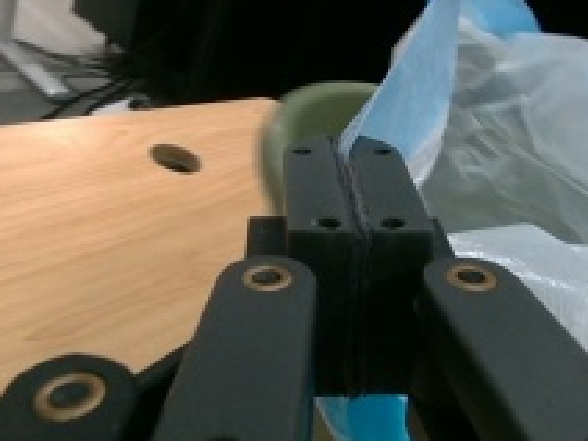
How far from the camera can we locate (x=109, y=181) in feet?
1.59

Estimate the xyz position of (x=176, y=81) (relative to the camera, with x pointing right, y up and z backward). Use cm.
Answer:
(-36.8, 43.5, -186.9)

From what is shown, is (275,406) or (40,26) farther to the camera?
(40,26)

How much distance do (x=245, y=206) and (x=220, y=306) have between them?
464 millimetres

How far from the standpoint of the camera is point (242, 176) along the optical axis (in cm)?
58.0

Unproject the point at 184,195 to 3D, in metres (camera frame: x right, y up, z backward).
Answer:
(-0.093, 0.021, -0.510)

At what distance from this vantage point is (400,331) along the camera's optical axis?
9.0 cm

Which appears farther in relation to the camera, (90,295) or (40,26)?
(40,26)

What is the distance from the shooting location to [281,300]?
7.2 centimetres

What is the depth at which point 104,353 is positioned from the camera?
34.4 cm

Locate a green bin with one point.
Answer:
(309, 115)

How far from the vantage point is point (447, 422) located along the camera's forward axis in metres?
0.08

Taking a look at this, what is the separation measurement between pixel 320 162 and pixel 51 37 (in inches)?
91.91

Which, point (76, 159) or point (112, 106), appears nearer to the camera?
point (76, 159)

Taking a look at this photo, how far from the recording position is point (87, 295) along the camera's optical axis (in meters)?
0.38

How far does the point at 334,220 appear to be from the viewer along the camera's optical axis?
0.09 m

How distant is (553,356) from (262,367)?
31 mm
